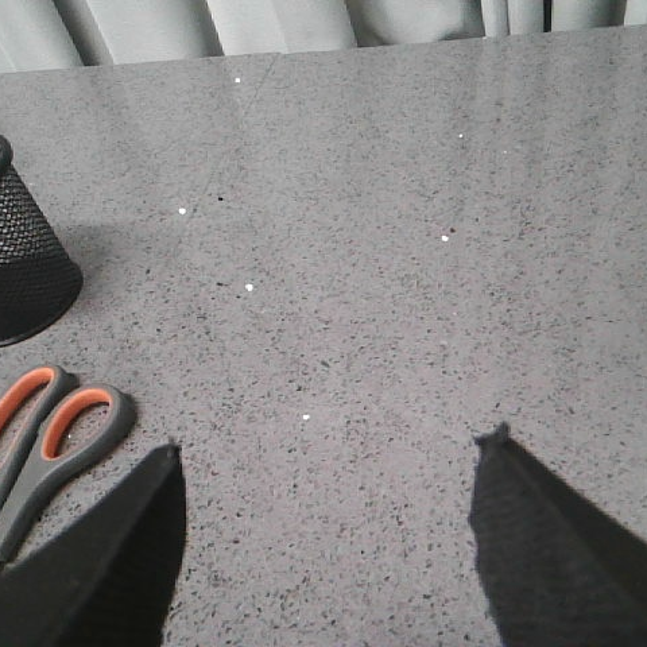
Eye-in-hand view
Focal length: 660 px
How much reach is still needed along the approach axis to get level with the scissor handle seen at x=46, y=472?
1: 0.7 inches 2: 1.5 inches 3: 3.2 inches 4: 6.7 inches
4: 6.7 inches
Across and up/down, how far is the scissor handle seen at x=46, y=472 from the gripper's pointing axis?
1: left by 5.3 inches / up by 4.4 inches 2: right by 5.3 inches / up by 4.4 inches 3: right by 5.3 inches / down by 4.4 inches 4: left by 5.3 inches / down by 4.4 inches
4: left by 5.3 inches / down by 4.4 inches
